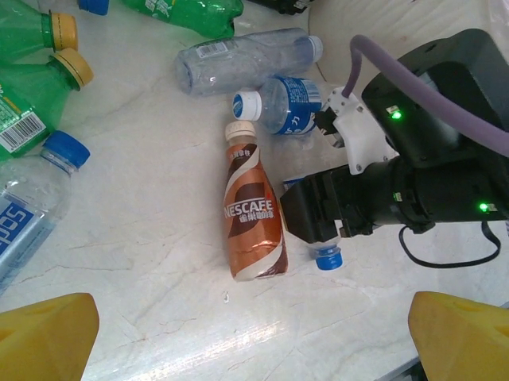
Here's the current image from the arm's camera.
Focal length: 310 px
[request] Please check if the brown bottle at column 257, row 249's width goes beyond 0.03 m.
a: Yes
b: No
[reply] a
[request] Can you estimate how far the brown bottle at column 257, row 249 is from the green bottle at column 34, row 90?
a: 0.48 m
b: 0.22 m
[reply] b
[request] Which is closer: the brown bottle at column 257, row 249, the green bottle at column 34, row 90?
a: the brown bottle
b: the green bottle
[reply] b
